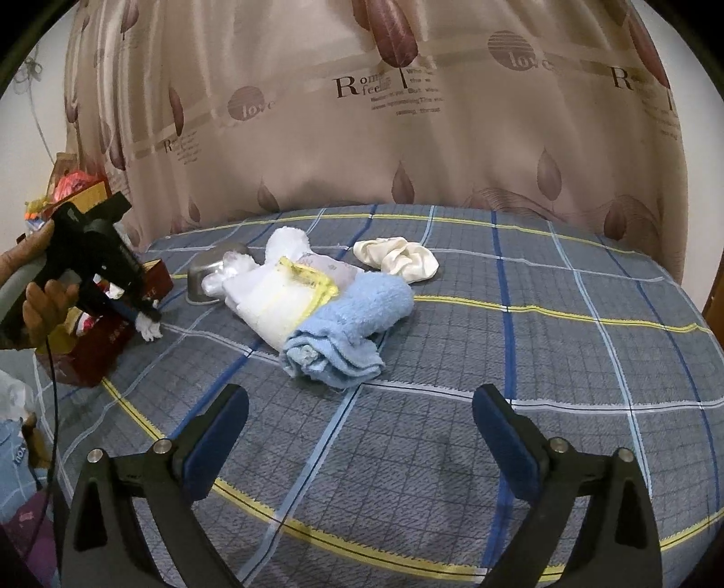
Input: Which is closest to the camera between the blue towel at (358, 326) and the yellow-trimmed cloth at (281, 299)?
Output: the blue towel
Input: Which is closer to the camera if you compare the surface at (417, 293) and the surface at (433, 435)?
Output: the surface at (433, 435)
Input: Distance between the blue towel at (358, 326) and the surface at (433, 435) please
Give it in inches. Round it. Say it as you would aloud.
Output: three inches
